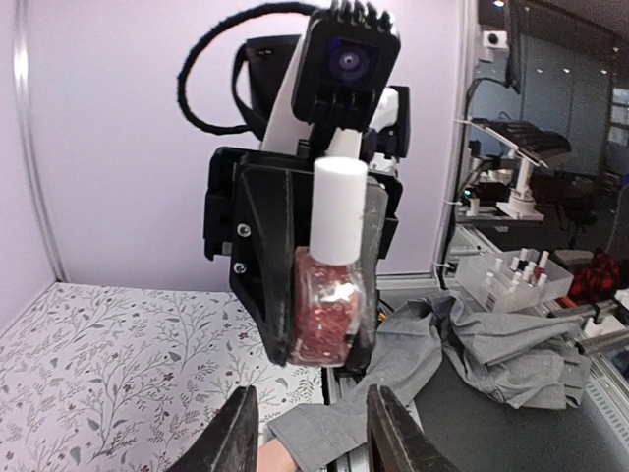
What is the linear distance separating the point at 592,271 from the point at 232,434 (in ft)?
4.720

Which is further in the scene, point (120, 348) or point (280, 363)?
point (120, 348)

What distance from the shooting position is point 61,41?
53.9 centimetres

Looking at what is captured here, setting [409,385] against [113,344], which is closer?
[409,385]

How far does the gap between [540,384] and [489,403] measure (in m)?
0.086

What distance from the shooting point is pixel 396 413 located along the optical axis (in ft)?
0.240

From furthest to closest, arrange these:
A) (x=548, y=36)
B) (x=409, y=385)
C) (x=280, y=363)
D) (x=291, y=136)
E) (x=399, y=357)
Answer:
1. (x=548, y=36)
2. (x=399, y=357)
3. (x=409, y=385)
4. (x=291, y=136)
5. (x=280, y=363)

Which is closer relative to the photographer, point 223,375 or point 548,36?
point 223,375

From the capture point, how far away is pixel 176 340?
572 mm

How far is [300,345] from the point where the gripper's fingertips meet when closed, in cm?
1.8

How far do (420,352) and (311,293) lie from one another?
0.452 metres

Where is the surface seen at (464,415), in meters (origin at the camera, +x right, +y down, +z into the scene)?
(0.231, 0.278, 0.419)

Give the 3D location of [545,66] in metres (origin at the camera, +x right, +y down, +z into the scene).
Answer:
(2.690, -1.893, 2.872)

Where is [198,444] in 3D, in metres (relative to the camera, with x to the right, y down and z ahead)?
(-0.025, 0.047, 0.060)

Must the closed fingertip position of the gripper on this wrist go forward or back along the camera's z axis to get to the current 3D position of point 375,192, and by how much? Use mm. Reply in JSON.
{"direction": "forward", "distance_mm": 59}

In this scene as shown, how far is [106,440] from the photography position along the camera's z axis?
0.355 meters

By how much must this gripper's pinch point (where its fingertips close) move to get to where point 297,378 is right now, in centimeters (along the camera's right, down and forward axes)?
(-2.3, 18.5, 41.5)

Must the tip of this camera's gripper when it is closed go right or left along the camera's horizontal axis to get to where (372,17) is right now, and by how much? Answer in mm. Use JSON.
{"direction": "right", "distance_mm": 22}

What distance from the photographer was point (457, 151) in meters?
0.663

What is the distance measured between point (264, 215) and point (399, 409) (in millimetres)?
84

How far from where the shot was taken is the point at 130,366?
1.637 feet

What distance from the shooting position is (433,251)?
0.779 metres

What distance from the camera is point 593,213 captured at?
2263 millimetres

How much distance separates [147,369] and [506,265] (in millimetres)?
829

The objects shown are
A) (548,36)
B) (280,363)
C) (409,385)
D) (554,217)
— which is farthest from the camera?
(548,36)

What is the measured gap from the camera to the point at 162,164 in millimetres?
673

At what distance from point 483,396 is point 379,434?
498 mm
